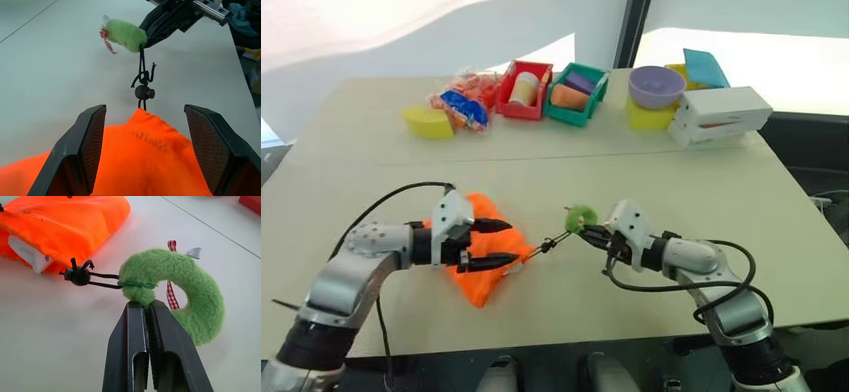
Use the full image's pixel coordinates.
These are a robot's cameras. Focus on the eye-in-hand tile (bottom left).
From the camera's point of view, is the surface at (178, 267) or the white tube at (25, 256) farther away?
the white tube at (25, 256)
From the camera's point of view, is the surface at (199, 316) or the orange pouch at (61, 224) farther away?
the orange pouch at (61, 224)
From the camera's point of view, is the surface at (50, 244) or the surface at (101, 221) farther away?
the surface at (101, 221)
From the camera's point of view, is the surface at (246, 248) or the surface at (84, 217) farther away?
the surface at (246, 248)
